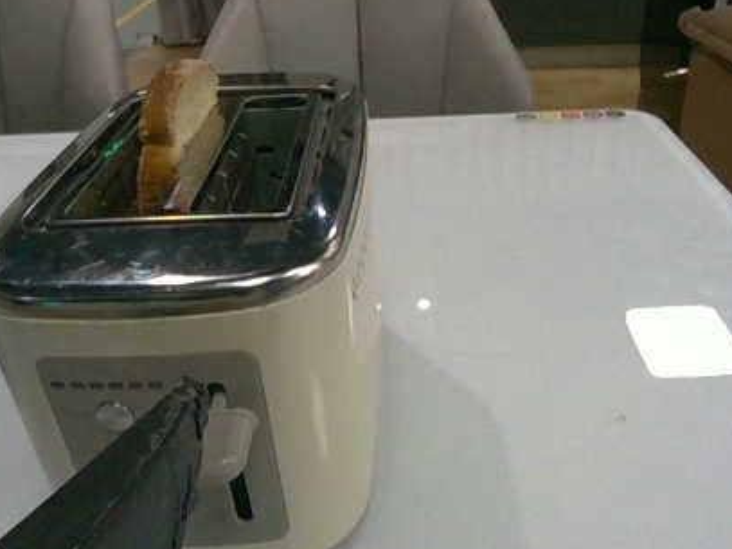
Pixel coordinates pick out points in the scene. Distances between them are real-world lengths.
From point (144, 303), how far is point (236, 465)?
66 mm

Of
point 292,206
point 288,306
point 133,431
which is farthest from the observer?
point 292,206

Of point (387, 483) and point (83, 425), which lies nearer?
point (83, 425)

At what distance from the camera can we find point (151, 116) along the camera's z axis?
0.339 m

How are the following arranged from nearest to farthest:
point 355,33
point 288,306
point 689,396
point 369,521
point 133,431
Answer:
point 133,431 → point 288,306 → point 369,521 → point 689,396 → point 355,33

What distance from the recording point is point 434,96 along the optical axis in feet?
3.437

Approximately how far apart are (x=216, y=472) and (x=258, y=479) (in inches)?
2.09

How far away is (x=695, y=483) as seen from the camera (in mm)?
410

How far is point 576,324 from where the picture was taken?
53.5 cm

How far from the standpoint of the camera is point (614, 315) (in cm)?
54.0

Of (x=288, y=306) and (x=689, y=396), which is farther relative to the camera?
(x=689, y=396)

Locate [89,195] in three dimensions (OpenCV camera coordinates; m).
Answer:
(-0.124, -0.036, 0.327)

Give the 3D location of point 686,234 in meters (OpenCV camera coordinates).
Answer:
(0.290, -0.036, 0.628)

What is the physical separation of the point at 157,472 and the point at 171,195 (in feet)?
0.838

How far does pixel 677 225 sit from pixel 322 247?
476mm

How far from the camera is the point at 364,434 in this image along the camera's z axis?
35.7 centimetres

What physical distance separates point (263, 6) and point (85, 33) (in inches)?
9.82

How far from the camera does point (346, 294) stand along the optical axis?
30.1cm

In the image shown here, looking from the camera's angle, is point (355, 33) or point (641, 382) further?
point (355, 33)

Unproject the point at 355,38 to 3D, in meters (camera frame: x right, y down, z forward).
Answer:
(-0.016, -0.353, 1.055)

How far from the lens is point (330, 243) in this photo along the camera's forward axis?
0.284m

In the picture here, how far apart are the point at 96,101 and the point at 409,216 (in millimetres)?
547

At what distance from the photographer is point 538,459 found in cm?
43.2
